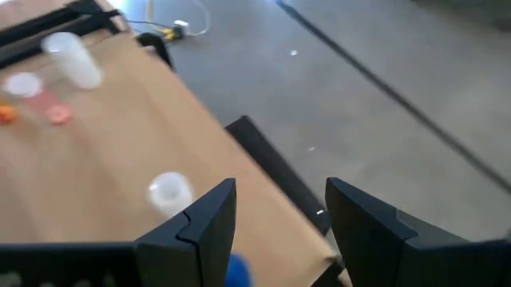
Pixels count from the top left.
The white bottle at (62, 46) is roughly 36 millimeters across.
